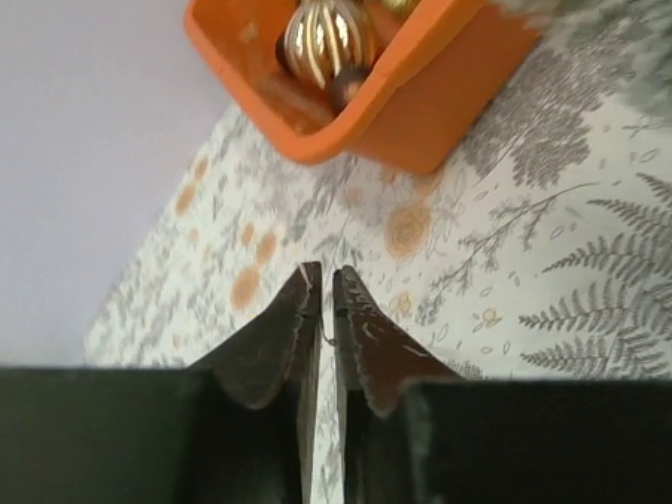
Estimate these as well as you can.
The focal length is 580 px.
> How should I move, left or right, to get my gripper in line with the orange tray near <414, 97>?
right
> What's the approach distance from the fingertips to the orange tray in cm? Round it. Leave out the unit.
18
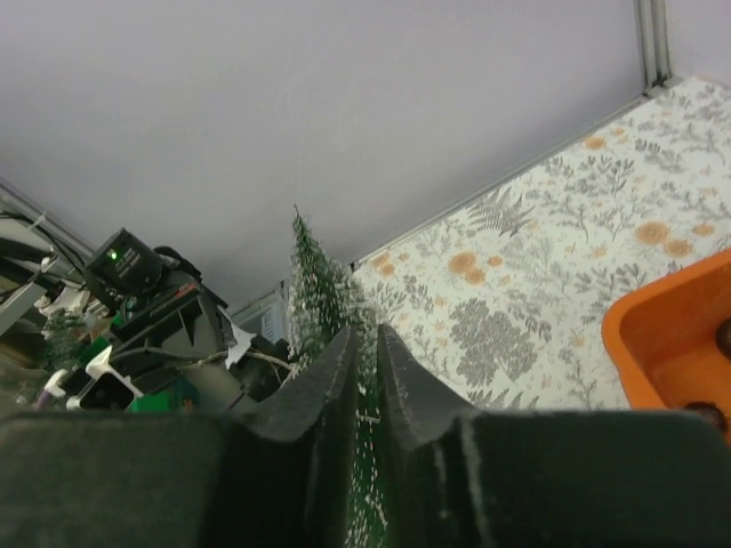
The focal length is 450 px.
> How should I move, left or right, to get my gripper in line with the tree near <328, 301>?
left
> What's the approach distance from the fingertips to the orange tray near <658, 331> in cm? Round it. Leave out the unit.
17
